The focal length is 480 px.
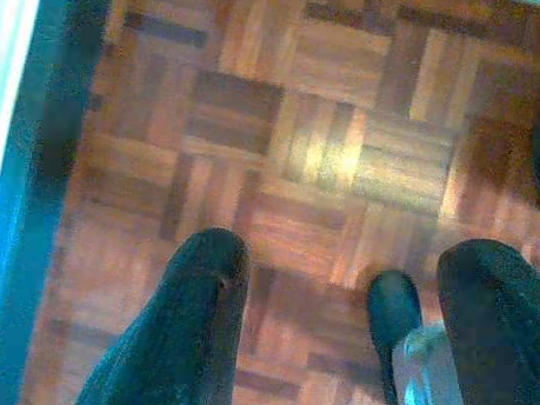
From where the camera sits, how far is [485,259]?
8.5 cm

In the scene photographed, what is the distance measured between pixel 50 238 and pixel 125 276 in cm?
11.0

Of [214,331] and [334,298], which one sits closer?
[214,331]

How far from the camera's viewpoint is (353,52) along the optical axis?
25.40 inches

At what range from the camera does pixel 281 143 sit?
0.658m

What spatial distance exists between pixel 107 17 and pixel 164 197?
25.5 centimetres

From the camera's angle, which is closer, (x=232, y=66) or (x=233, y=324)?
(x=233, y=324)

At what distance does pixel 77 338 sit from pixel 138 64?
15.45 inches

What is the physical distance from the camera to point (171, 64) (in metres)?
0.674

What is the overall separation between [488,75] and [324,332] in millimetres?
412

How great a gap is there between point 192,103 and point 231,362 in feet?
2.041

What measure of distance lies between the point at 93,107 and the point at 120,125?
4.5 cm

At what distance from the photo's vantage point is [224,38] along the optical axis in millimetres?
668

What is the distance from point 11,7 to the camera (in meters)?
0.595

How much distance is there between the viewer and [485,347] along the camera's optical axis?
7.6cm

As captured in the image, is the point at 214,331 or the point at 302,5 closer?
the point at 214,331

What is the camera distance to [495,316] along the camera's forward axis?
0.239 ft

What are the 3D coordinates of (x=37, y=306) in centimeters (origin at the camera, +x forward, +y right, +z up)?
(67.7, -32.1, -14.5)

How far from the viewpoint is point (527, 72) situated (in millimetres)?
615

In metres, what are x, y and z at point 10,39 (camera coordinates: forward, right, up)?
(0.593, -0.302, 0.189)

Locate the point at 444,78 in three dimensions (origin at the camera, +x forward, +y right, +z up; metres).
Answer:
(0.629, 0.233, 0.166)
